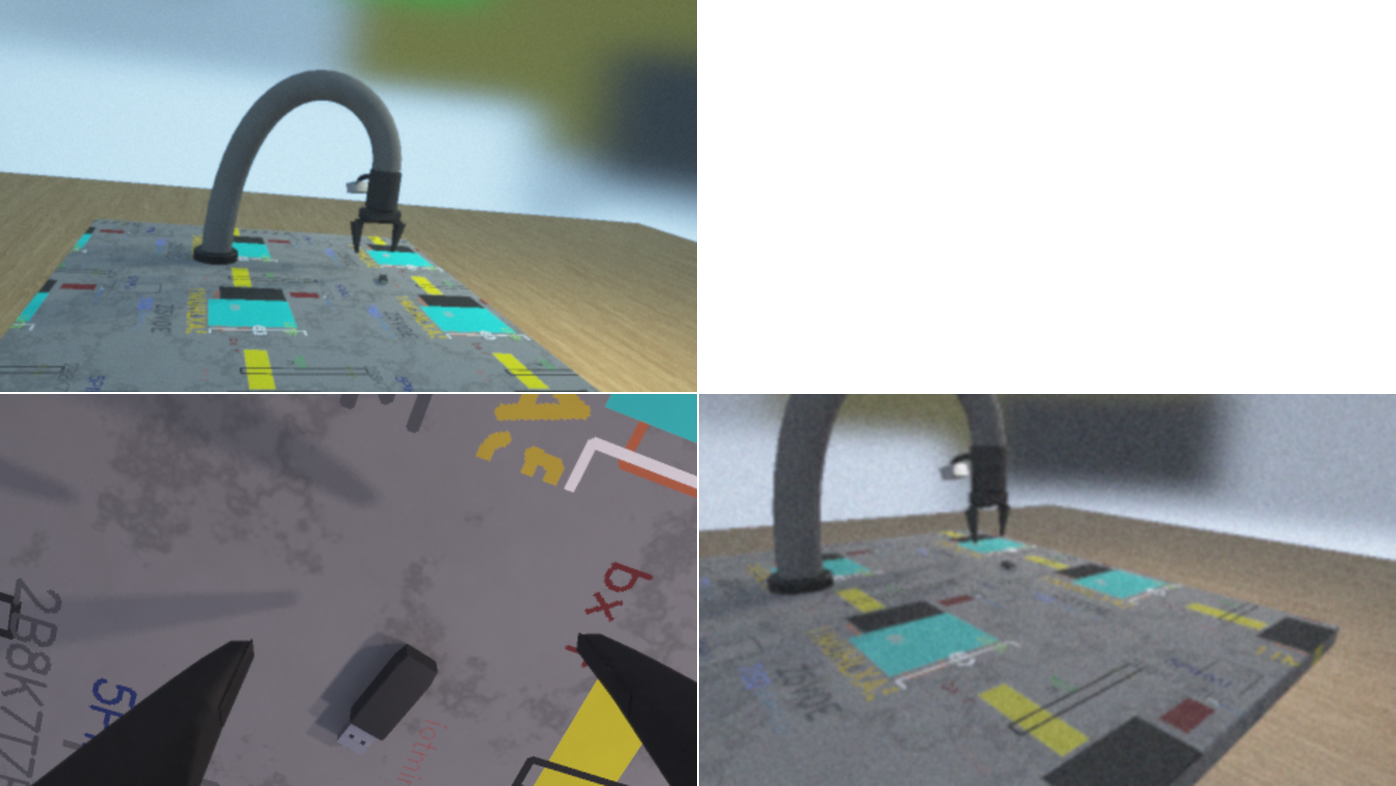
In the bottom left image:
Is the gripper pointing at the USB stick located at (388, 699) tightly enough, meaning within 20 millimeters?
nope

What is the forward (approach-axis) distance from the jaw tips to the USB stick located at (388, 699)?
38 millimeters

